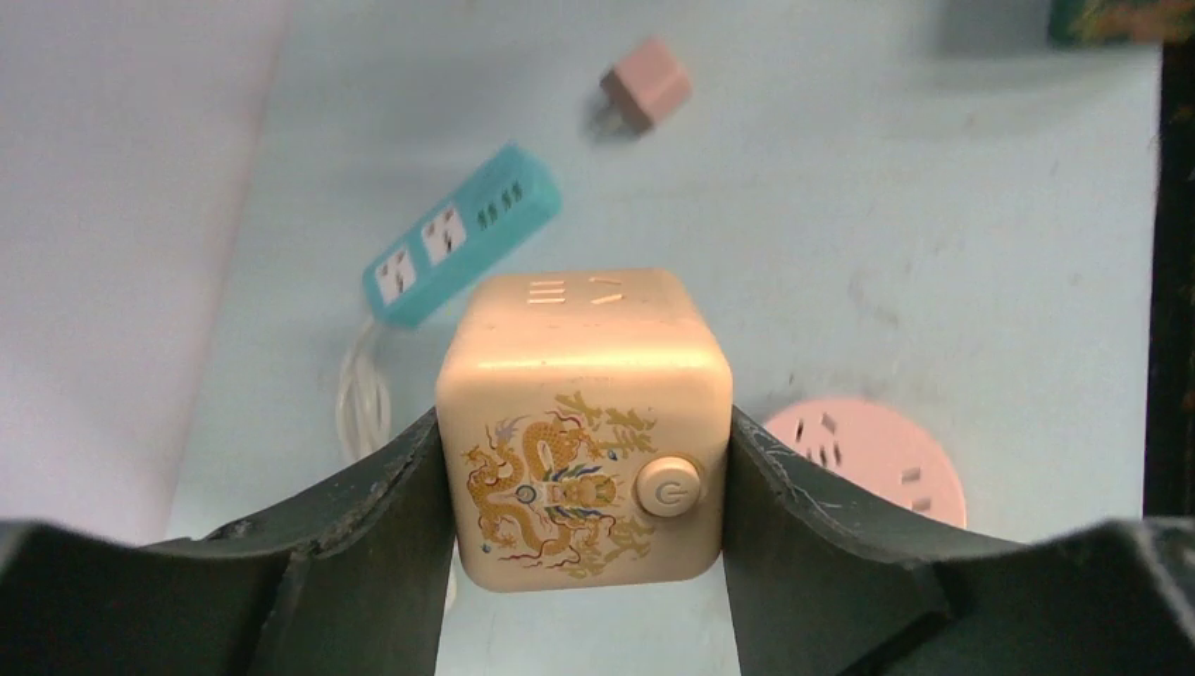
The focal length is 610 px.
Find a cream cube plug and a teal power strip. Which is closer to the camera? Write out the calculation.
Cream cube plug: at (582, 386), depth: about 11.0 cm
Teal power strip: at (503, 203), depth: about 39.9 cm
Comparison: 11.0 < 39.9
Answer: cream cube plug
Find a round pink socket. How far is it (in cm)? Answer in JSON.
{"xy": [849, 435], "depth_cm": 27.5}
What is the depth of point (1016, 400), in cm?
27.1
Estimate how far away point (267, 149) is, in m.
0.610
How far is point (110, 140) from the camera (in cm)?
52.1
